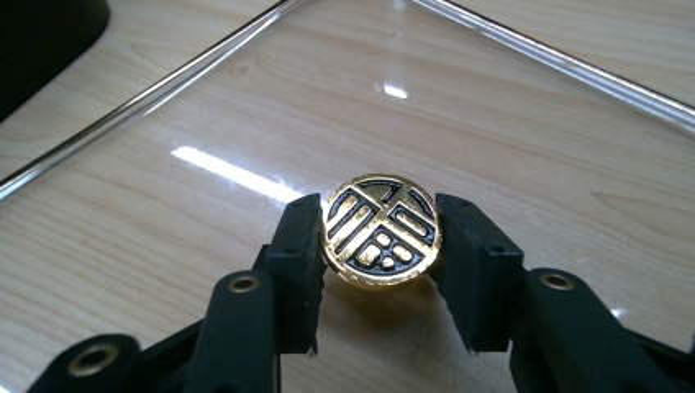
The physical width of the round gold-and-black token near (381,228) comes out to 0.028 m.
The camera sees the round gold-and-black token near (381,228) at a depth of 0.087 m.
